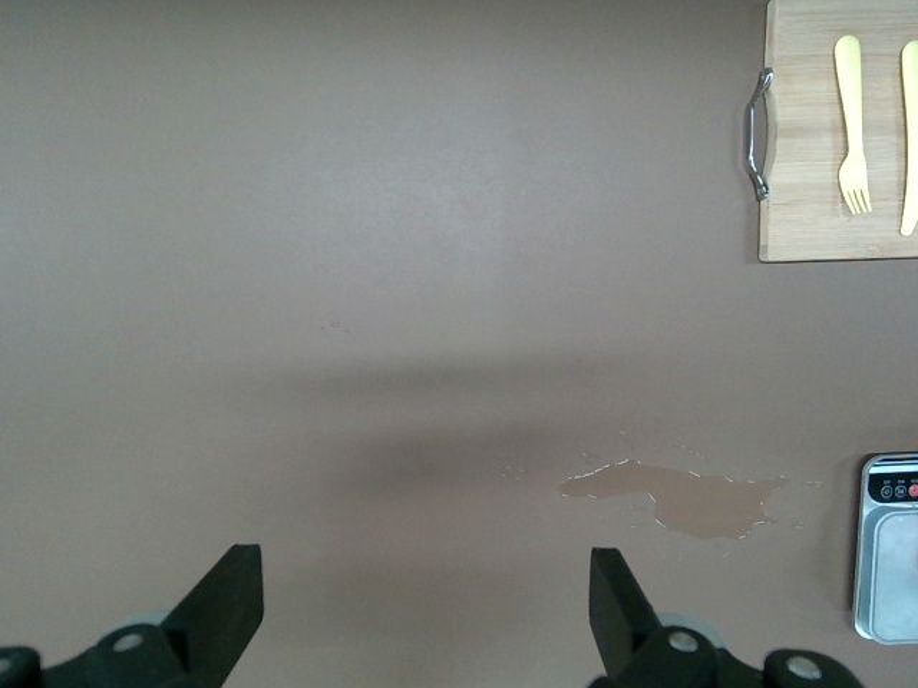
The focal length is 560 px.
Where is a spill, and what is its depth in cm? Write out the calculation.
Location: (706, 508)
Opposite edges: (561, 486), (763, 511)
Size in the image = √((763 - 561)² + (511 - 486)²) = 204 px
True size ≈ 21.8 cm
Distance from the camera = focal length · true size / size in the image = 560 · 21.8 / 204 = 59.8 cm
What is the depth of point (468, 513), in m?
0.570
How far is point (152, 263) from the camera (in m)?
0.523
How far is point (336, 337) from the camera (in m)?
0.539
